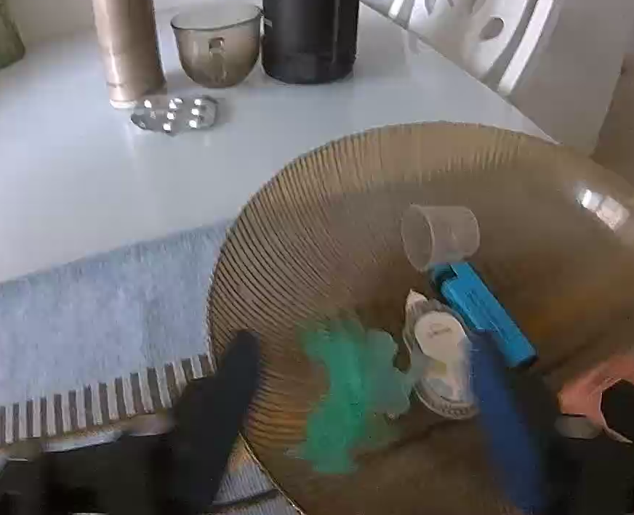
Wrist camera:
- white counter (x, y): <38, 174>
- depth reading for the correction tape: 21.8 cm
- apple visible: N
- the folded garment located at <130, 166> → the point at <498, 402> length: no folded garment in view
